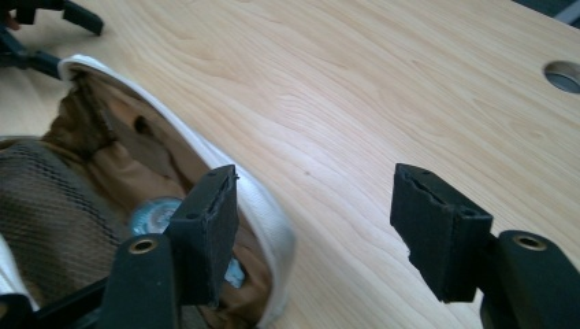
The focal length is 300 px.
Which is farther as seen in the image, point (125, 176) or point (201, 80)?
point (201, 80)

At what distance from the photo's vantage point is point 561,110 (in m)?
0.28

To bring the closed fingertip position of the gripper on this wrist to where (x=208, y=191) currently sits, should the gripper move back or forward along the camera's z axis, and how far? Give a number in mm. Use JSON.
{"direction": "back", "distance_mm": 30}

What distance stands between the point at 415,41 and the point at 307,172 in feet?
0.70

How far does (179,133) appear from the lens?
0.480 ft

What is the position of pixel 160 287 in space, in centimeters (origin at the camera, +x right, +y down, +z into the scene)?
(-2.3, 2.2, 5.4)

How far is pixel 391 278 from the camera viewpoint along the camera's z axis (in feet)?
0.69

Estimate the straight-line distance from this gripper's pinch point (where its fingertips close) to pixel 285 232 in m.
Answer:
0.04

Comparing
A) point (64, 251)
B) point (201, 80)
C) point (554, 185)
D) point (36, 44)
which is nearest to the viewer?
point (64, 251)

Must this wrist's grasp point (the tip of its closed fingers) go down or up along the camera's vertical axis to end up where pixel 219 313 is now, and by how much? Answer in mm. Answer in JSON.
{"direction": "down", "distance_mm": 86}

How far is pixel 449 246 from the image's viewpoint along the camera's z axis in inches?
2.79

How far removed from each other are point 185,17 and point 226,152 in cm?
22.3

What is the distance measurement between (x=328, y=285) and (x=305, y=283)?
1.7 cm

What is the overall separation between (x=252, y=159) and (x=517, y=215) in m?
0.22

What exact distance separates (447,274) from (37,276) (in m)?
0.20

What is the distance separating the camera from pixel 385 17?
36.7 cm

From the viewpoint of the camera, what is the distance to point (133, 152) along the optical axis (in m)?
0.25

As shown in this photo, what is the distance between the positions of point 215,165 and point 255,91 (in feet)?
0.62

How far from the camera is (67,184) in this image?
0.19 metres

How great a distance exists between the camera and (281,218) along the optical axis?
0.14 metres

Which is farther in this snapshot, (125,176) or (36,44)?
(36,44)

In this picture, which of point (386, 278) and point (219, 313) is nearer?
point (219, 313)

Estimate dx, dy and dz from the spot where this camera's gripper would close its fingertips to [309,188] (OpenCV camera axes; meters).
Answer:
(0.008, 0.014, 0.137)

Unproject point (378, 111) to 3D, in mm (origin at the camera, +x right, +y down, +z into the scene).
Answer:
(86, -51, 290)

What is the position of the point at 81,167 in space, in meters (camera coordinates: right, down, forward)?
(-0.174, 0.003, 0.247)

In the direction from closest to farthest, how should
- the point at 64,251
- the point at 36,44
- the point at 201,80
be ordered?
1. the point at 64,251
2. the point at 201,80
3. the point at 36,44

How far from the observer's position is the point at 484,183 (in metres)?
0.25
